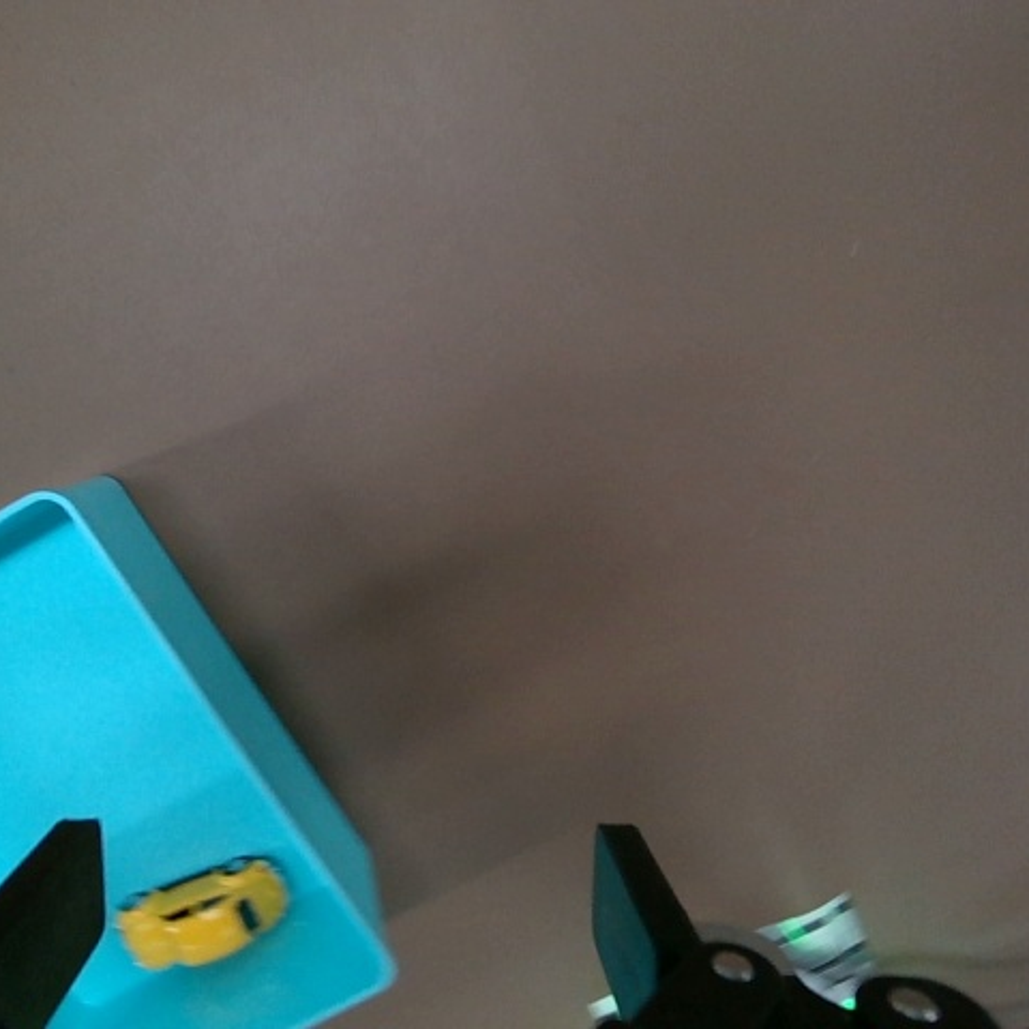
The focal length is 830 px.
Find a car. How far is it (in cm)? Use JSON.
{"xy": [196, 920], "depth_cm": 50.0}
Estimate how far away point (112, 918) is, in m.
0.537
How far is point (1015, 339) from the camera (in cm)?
49.4
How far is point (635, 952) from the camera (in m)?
0.120
